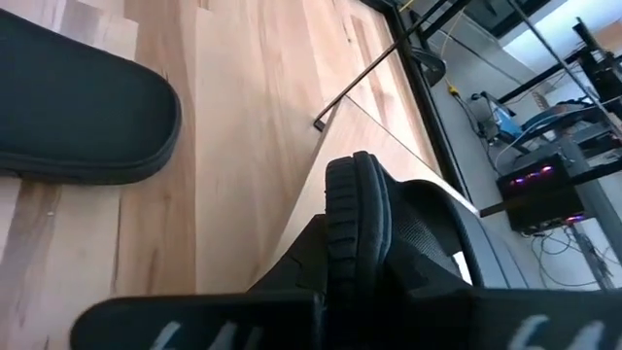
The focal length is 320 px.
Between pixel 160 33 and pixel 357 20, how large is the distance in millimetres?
319

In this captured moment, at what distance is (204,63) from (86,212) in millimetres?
156

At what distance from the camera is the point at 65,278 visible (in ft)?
0.51

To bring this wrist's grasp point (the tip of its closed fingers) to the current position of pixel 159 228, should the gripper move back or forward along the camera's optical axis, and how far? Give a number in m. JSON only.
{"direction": "forward", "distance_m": 0.083}

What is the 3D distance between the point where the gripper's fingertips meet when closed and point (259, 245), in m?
0.13

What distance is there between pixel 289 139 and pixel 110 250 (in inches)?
6.52

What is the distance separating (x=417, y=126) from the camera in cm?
44.9

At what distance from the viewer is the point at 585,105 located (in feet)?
9.50

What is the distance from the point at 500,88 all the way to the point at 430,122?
462.9cm

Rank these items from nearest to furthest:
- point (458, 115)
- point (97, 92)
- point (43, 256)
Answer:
point (43, 256) → point (97, 92) → point (458, 115)

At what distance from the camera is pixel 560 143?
282.8 cm

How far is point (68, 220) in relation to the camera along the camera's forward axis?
6.57 inches

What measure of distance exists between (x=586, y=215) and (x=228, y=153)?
2991 mm

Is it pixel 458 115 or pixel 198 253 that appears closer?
pixel 198 253

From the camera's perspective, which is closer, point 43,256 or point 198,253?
point 43,256

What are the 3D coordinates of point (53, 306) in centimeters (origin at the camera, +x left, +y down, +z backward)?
(12.6, 6.2, -14.9)

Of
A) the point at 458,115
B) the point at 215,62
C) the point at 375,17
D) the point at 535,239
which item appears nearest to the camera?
the point at 215,62

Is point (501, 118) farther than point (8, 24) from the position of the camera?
Yes

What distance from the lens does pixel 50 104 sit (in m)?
0.16

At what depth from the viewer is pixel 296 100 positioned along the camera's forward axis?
1.051 ft

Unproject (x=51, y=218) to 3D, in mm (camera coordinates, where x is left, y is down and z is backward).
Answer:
(139, 22, -163)

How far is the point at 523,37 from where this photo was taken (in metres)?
4.80

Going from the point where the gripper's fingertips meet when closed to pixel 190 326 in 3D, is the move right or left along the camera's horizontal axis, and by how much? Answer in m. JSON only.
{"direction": "left", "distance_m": 0.025}

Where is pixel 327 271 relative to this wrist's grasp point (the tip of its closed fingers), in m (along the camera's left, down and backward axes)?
(0.008, 0.003, 0.038)

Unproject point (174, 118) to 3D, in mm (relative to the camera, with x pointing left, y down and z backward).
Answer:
(90, -37, -196)

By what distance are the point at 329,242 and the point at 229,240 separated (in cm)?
15.0

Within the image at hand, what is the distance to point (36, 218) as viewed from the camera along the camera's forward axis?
6.27 inches
